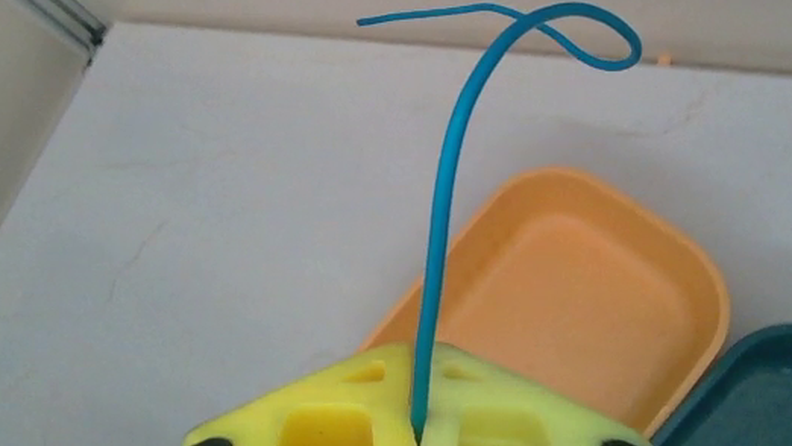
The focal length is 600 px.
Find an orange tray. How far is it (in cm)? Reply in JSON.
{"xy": [578, 290], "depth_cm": 42.4}
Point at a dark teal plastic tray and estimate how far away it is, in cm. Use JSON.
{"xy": [783, 437], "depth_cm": 35.2}
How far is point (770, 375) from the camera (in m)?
0.36
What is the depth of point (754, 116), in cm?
44.4
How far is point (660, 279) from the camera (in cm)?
40.6
